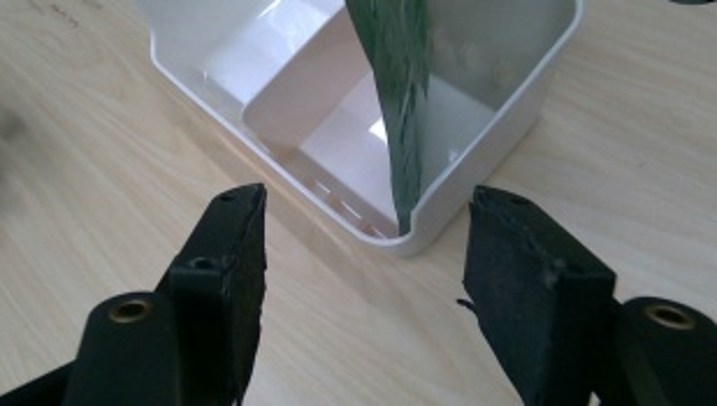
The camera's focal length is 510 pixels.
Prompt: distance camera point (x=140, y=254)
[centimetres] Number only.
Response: 32.5

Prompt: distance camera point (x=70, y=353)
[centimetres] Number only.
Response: 31.1

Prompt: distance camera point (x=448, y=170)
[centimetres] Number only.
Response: 19.9

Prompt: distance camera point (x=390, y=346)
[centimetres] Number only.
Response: 27.2

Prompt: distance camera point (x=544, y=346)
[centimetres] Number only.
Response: 7.5

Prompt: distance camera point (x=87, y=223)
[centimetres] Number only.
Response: 34.4

